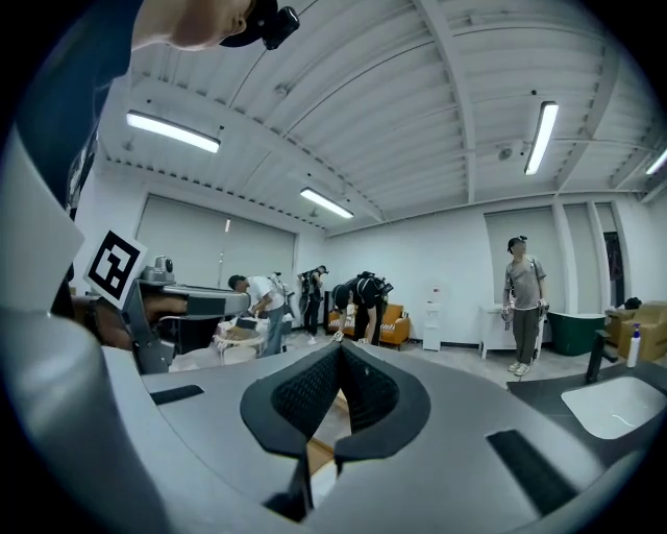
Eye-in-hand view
### Can you see whether the point at (389, 160) or the point at (390, 204) is farther from the camera?
The point at (390, 204)

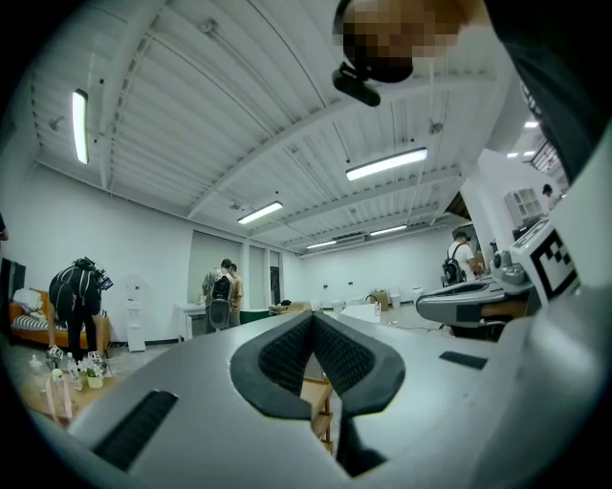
### Can you see whether the point at (303, 199) or the point at (417, 206) is farther from the camera?
The point at (417, 206)

